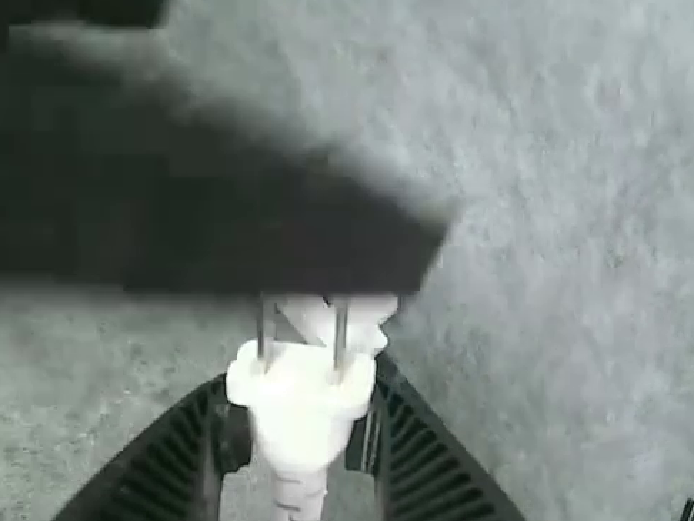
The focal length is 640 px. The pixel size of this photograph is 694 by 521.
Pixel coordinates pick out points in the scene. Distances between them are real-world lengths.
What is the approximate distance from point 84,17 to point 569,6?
0.662 feet

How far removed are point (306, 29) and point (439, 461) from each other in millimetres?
165

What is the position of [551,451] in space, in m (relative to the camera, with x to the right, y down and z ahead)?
(0.073, 0.068, 0.227)

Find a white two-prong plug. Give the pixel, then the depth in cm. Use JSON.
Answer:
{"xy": [296, 413], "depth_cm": 11.4}

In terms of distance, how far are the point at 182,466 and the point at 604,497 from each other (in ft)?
0.606

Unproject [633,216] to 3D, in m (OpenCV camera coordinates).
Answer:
(0.111, -0.017, 0.252)

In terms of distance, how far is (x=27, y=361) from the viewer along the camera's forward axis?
0.183m

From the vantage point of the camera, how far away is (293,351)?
0.120 m

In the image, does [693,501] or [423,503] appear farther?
[693,501]

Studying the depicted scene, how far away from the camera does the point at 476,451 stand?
0.718 ft

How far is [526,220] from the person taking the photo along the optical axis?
9.34 inches

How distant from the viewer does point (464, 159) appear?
233 millimetres

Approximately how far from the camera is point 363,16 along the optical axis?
229mm

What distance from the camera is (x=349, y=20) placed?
0.227m

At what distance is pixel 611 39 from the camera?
0.851ft

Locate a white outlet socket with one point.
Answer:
[326,324]

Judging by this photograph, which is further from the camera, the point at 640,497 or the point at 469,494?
the point at 640,497

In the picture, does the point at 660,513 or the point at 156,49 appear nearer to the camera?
the point at 156,49

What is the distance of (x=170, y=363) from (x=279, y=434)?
8.8 cm
